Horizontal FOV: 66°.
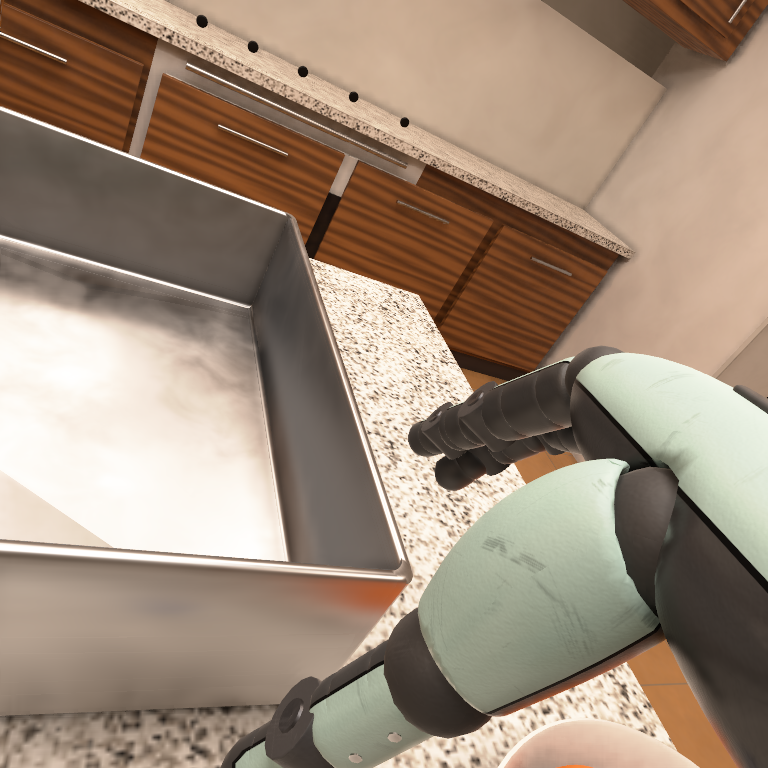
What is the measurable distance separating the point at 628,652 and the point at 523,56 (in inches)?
121.72

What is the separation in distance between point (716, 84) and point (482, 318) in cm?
149.3

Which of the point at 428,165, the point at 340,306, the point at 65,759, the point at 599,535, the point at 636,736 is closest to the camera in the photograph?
the point at 599,535

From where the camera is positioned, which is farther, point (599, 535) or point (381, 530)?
point (381, 530)

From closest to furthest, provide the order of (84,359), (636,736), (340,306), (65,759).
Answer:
(65,759) < (636,736) < (84,359) < (340,306)

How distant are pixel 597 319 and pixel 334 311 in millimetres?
2528

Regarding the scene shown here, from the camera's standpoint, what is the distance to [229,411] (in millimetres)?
533

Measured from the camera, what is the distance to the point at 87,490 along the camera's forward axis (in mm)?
402

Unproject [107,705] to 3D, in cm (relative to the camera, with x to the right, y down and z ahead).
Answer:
(-14.3, 16.6, 30.6)

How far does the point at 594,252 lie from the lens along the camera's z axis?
2.920 metres

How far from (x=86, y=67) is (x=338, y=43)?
104.1cm

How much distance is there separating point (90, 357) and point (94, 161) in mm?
195

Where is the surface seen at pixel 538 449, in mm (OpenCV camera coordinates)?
(43, 18, 167)

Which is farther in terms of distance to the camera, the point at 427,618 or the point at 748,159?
the point at 748,159

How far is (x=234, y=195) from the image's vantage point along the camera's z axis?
2.003 ft

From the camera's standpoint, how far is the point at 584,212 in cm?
322.6

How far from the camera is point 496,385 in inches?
5.92

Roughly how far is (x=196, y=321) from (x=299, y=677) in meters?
0.393

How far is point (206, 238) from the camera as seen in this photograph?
630mm

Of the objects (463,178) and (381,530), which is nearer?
(381,530)

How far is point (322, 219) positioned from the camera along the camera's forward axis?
243.0 cm

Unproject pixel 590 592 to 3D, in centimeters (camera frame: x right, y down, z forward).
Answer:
(2.5, 2.5, 7.1)

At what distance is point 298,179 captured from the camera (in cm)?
229.1
